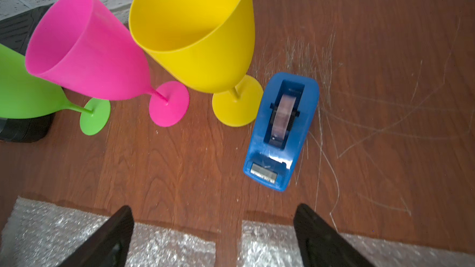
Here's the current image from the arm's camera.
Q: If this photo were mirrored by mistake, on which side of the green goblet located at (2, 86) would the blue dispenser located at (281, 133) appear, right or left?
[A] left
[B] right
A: [A] left
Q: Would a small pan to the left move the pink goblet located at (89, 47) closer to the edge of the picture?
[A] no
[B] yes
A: [A] no
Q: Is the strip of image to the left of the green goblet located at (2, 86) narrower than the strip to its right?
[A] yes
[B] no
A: [A] yes
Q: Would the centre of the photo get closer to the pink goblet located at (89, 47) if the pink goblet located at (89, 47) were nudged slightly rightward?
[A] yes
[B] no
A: [A] yes
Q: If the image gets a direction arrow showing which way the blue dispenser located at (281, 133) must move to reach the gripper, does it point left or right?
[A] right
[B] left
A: [B] left
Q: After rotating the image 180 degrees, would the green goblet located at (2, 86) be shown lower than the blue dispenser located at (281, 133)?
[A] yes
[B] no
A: [A] yes
